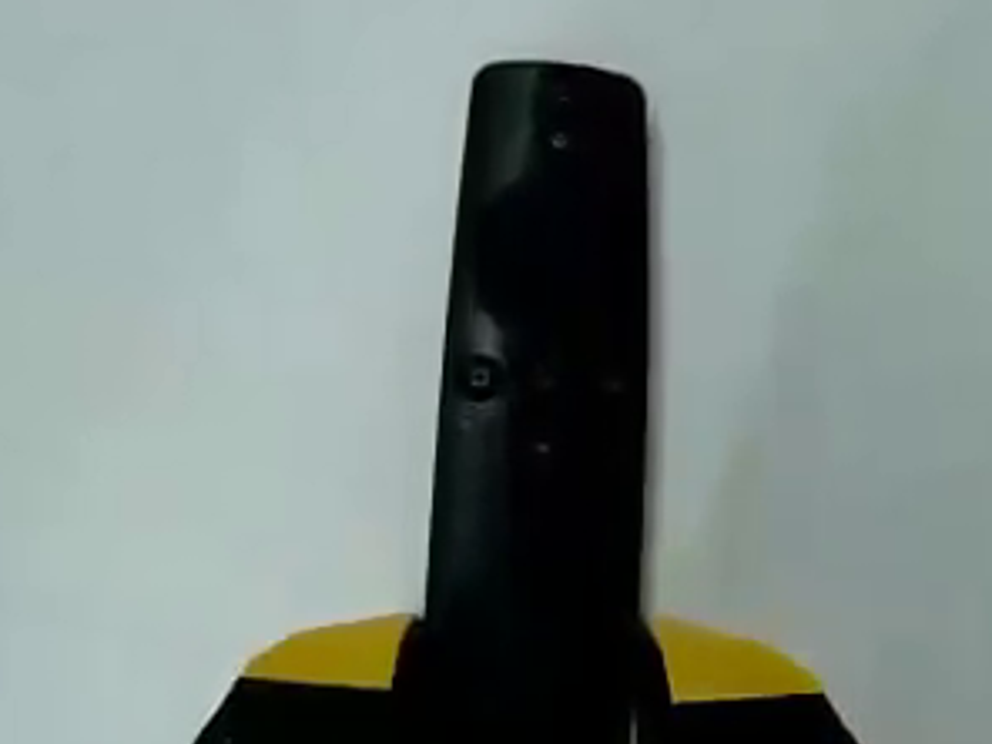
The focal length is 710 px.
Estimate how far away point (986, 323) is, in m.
0.141
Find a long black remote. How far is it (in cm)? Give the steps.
Location: (541, 470)
Edge pixels: (438, 448), (646, 453)
Span in the image = sqrt((646 - 438)**2 + (453 - 448)**2) = 208 px
Real span ~ 3.4 cm
Distance from the camera = focal length * real span / span in the image = 710 * 3.4 / 208 = 11.6 cm
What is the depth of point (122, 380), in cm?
13.4
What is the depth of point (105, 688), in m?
0.113
